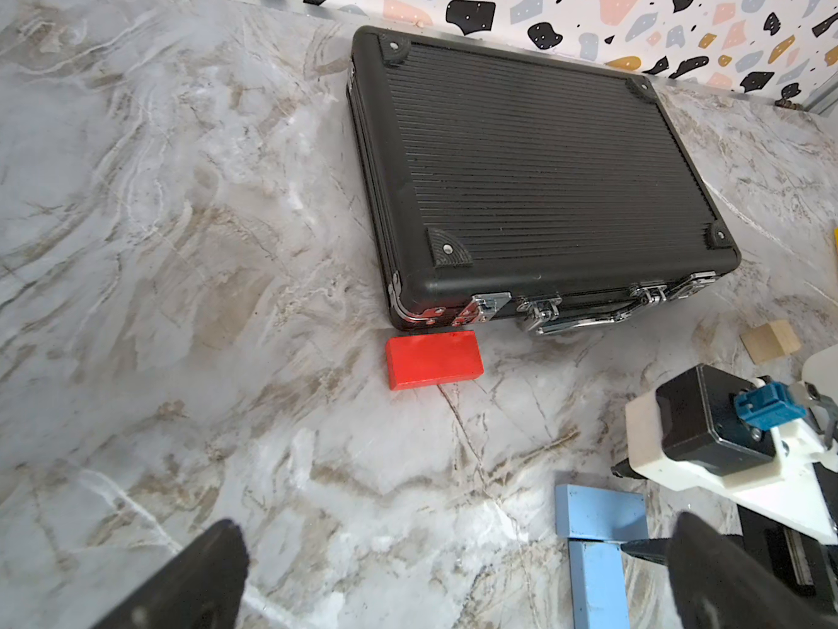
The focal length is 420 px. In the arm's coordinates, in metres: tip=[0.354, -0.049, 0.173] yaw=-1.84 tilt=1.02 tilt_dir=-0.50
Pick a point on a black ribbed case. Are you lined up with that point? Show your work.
Black ribbed case: at (533, 166)
Where the gripper would land if lowered straight down: (349, 545)
Gap right in the picture ≈ 0.094 m
Gap up in the picture ≈ 0.224 m
Picture right, in the arm's axes = (cos(yaw), sin(yaw)) = (cos(-1.84), sin(-1.84)) = (-0.266, -0.964)
Picture up, in the arm's axes = (-sin(yaw), cos(yaw)) = (0.964, -0.266)
Move = gap right × picture right + gap up × picture up = 0.094 × (-0.266, -0.964) + 0.224 × (0.964, -0.266) = (0.191, -0.150) m
Goal = tip + move = (0.354, -0.049) + (0.191, -0.150) = (0.545, -0.199) m
Length of the move = √(0.191² + (-0.150)²) = 0.243 m
Lined up (within 0.02 m)? 0.243 ≥ 0.02, so no
